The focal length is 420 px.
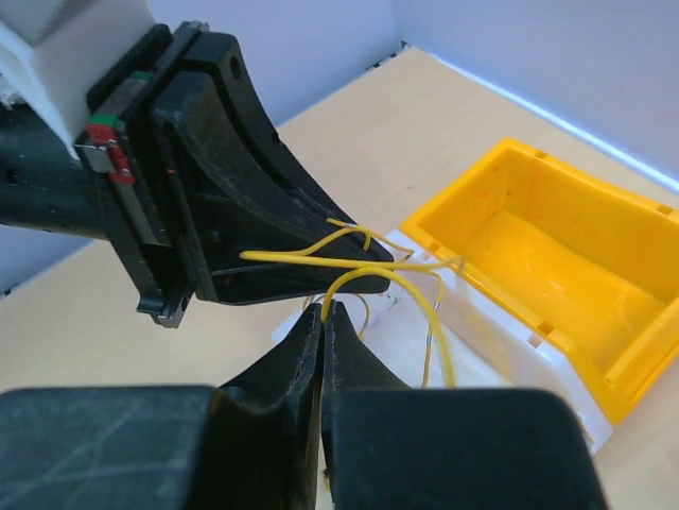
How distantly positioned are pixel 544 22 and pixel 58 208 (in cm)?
42.8

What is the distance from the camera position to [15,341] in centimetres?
47.5

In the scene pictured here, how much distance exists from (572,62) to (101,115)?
41.4 cm

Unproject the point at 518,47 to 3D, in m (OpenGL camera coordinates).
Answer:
(0.185, 0.221, -0.435)

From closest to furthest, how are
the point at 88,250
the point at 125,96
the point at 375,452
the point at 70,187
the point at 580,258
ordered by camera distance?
the point at 375,452 < the point at 125,96 < the point at 70,187 < the point at 580,258 < the point at 88,250

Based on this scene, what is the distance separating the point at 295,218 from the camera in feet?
0.532

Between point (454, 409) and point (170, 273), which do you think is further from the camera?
point (170, 273)

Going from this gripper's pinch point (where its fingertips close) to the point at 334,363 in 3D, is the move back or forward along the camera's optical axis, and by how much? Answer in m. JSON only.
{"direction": "back", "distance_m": 0.060}

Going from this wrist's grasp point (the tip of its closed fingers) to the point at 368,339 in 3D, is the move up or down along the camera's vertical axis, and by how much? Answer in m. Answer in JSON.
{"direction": "down", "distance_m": 0.048}

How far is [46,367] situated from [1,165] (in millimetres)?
382

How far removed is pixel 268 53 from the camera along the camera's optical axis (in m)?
0.549

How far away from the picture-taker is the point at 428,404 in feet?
0.108

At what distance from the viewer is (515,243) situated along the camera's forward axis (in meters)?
0.359

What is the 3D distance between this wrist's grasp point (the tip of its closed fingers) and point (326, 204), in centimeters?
5.1

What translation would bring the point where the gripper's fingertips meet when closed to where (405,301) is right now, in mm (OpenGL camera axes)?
(60, -18, -208)

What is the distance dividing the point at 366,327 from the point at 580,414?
16.6 cm

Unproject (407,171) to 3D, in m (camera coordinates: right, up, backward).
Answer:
(0.071, 0.092, -0.449)

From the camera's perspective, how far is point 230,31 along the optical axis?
51.1 centimetres

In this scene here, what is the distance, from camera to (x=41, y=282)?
1.721ft

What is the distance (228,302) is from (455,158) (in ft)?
1.076

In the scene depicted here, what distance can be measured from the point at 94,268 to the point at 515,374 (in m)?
0.480

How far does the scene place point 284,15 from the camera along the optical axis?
0.528 meters

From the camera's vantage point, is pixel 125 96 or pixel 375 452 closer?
pixel 375 452

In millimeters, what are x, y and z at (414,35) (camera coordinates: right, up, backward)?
(104, 318, -596)

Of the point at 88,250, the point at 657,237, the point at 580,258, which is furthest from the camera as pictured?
the point at 88,250

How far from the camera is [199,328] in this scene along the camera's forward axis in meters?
0.410

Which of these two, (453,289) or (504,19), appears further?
(504,19)
